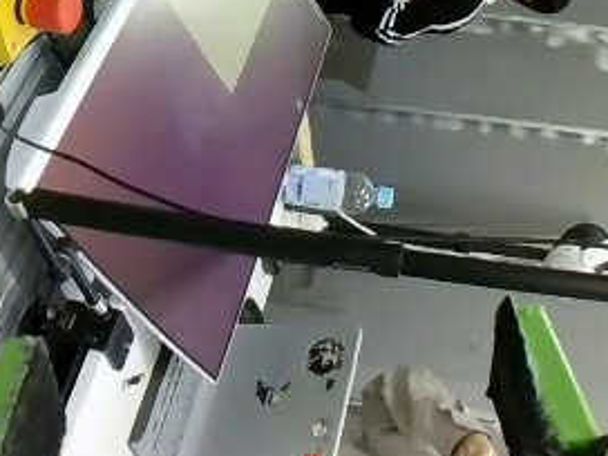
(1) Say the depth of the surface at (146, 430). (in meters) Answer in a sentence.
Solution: Relative to the camera, the surface at (146, 430) sits at a depth of 0.890m.
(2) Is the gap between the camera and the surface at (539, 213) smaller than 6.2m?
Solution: yep
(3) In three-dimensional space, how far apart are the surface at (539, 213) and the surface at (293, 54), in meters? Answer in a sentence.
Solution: In the real scene, the surface at (539, 213) and the surface at (293, 54) are separated by 2.035m, point to point.
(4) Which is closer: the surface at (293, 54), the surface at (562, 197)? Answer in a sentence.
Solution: Measured from the camera, the closer of the surface at (293, 54) and the surface at (562, 197) is the surface at (293, 54).
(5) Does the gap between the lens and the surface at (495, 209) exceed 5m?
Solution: nope
